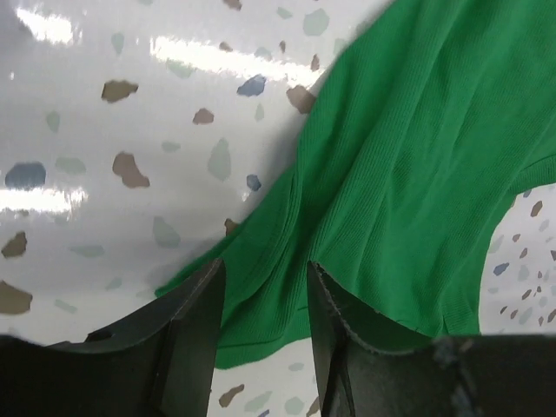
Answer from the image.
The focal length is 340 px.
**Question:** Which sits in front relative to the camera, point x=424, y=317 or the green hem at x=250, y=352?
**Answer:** The green hem at x=250, y=352, by the look of it.

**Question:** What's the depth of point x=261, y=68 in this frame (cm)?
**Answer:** 16.8 centimeters or so.

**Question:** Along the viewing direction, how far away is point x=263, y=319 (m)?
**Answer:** Maybe 0.179 meters.

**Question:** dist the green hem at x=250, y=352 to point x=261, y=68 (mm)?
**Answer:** Close to 151 millimeters.

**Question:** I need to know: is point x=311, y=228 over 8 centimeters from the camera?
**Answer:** Yes

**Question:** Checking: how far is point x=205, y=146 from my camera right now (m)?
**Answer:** I'd say 0.168 meters.

